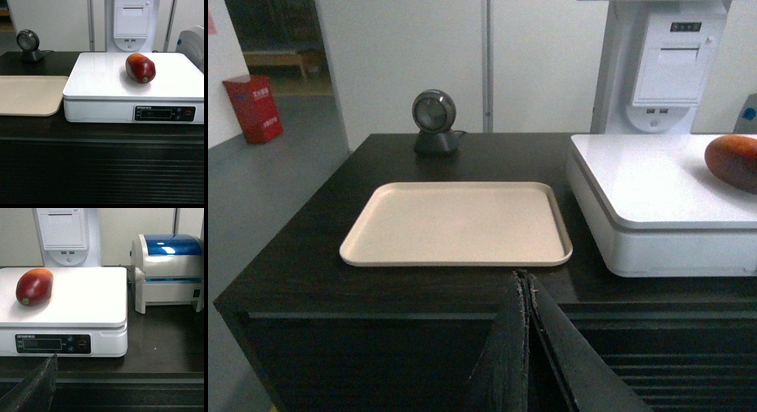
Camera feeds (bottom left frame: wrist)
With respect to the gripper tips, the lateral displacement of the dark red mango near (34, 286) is 17.1 centimeters left.
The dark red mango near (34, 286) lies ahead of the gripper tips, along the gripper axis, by 27.6 centimeters.
